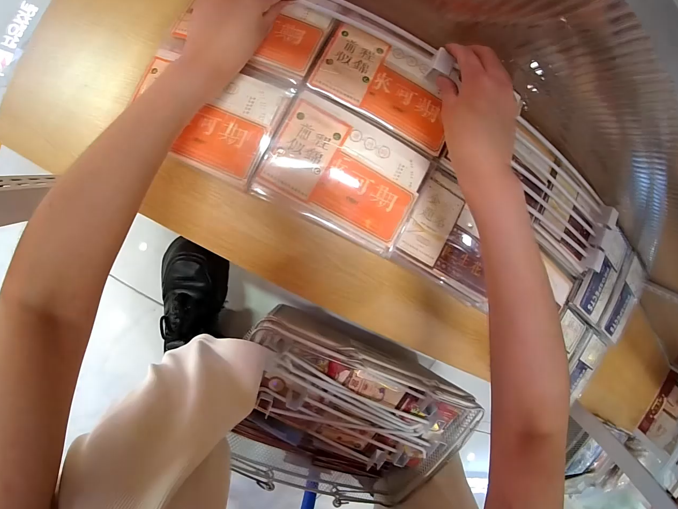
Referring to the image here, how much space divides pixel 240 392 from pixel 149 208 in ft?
0.804

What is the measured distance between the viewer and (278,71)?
10.51 inches

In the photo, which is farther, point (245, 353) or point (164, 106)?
point (245, 353)

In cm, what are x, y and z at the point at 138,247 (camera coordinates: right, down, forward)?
(-32.7, -1.0, 47.2)

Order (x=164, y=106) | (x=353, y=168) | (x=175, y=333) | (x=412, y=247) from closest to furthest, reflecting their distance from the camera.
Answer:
(x=164, y=106)
(x=353, y=168)
(x=412, y=247)
(x=175, y=333)

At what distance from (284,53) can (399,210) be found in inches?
7.30

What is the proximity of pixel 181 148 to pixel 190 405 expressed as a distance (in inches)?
9.05

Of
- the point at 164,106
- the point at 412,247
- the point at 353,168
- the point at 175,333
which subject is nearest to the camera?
the point at 164,106

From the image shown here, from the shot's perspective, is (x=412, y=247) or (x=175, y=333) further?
(x=175, y=333)

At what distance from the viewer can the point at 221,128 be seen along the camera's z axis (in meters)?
0.271

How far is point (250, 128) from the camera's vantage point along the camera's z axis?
275 millimetres

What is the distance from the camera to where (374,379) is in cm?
43.5

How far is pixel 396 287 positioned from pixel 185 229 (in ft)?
0.915

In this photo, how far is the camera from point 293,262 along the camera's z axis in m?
0.408

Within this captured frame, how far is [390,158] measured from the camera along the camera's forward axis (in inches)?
11.78

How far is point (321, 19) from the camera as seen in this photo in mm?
262

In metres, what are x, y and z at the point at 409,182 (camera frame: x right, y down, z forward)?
(0.069, -0.069, 0.308)

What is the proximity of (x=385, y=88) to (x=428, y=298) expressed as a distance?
27.4cm

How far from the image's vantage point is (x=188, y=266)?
441 mm

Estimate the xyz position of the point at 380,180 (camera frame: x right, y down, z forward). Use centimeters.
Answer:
(3.9, -6.8, 30.3)

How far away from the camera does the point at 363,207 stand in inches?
12.10

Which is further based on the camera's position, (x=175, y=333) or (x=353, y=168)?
(x=175, y=333)

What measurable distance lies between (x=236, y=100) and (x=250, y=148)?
0.049 metres
